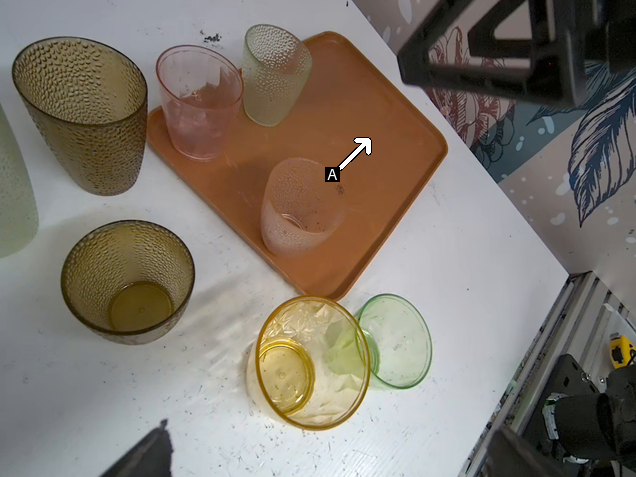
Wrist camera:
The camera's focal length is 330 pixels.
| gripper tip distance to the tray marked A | 43.7 cm |
